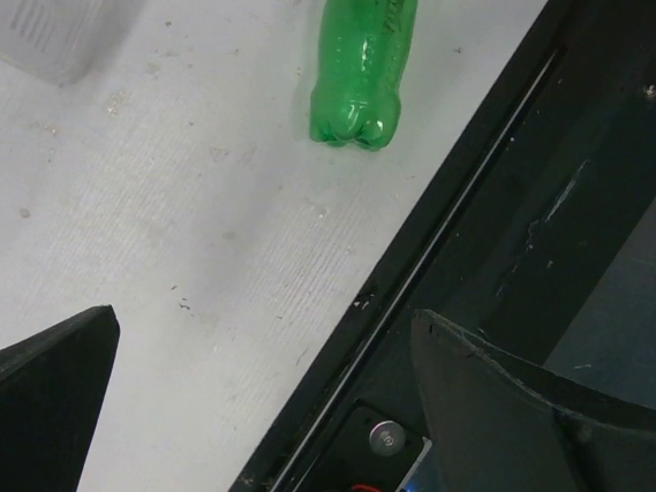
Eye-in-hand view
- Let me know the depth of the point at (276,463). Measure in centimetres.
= 39.5
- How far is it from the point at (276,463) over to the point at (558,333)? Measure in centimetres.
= 25.6
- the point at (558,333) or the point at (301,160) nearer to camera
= point at (301,160)
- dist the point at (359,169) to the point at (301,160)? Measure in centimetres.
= 4.4
